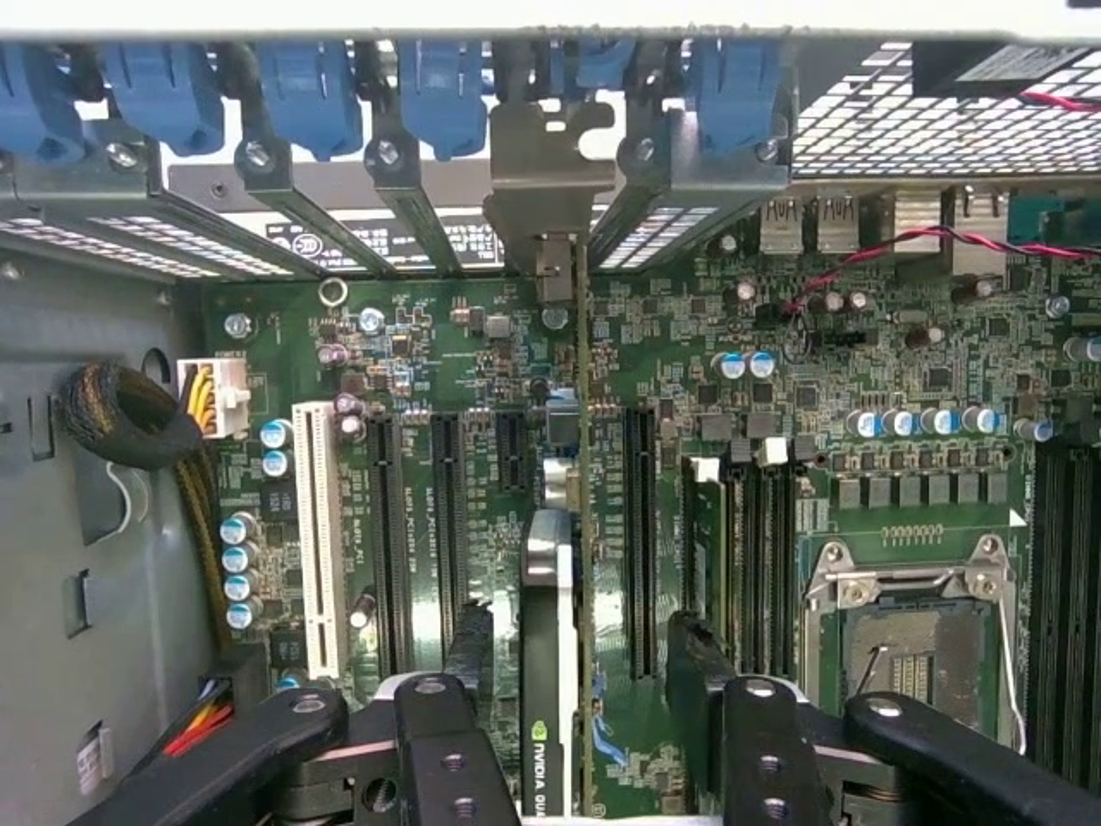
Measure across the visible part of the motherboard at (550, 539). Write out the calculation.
Physical size ≈ 27.9 cm
Endpoints: (226, 566), (1056, 499)
Apparent size = √((1056 − 226)² + (566 − 499)²) = 833 px
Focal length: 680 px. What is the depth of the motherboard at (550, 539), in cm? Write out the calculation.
Distance = focal length × physical size / apparent size = 680 × 27.9 / 833 = 22.8 cm
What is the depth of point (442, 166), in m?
0.11
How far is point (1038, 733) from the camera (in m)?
0.24
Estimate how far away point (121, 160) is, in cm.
10.3
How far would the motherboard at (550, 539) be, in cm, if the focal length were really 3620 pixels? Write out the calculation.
Distance = focal length × physical size / apparent size = 3620 × 27.9 / 833 = 121.2 cm
